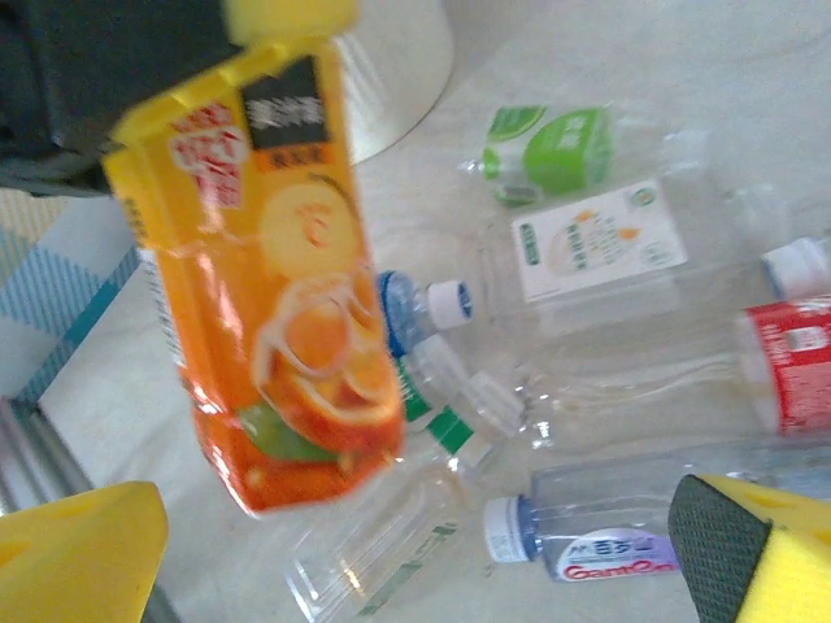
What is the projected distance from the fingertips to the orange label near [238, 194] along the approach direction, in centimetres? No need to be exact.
Approximately 5 centimetres.
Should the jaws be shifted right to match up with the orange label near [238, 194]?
No.
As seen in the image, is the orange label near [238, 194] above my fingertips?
Yes.
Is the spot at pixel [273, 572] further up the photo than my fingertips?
No.
